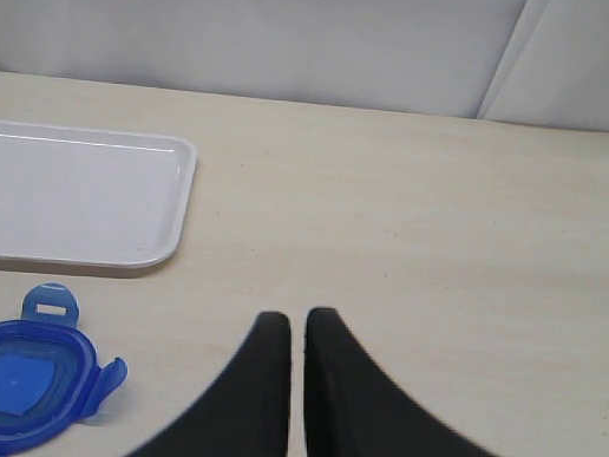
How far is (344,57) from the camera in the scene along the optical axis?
69.4cm

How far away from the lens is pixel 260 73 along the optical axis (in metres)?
0.70

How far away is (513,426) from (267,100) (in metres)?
0.47

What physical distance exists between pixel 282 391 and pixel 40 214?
0.42 metres

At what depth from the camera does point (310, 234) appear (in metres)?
0.48

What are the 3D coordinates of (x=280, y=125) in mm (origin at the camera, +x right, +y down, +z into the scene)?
(-27, -115, 647)

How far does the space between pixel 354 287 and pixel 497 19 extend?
0.41m

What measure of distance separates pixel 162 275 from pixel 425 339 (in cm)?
19.0

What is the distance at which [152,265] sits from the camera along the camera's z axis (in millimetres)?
425

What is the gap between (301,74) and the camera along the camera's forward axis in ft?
2.31

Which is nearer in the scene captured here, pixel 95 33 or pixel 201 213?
pixel 201 213

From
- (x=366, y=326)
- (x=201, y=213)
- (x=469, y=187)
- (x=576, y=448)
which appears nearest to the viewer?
(x=576, y=448)

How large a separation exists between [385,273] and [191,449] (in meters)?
0.40

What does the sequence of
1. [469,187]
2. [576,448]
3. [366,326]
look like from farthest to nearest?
[469,187], [366,326], [576,448]

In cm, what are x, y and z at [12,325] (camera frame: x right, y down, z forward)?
(-17.6, 5.8, 34.6)

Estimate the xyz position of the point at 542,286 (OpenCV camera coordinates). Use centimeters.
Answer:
(18.7, 4.6, 47.3)

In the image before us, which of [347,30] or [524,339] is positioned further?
[347,30]

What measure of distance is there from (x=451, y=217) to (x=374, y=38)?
10.30 inches

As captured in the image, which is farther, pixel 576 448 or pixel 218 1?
pixel 218 1

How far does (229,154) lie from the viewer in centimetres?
57.6

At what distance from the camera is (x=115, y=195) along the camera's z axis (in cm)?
48.7

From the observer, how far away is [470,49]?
697mm

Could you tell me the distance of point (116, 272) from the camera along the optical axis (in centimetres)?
41.3
